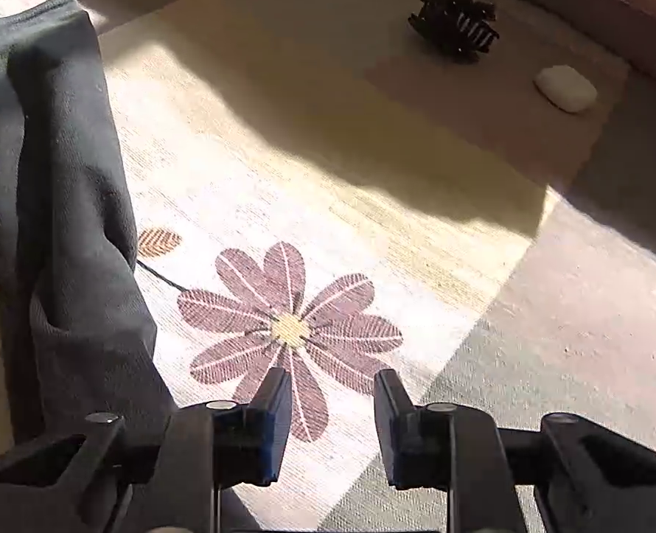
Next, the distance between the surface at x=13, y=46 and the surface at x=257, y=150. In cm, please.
23

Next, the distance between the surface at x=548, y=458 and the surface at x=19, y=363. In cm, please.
24

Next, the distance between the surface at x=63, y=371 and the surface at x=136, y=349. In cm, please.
3

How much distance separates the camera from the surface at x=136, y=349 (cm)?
21

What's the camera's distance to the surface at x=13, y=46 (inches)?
14

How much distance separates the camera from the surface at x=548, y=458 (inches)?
3

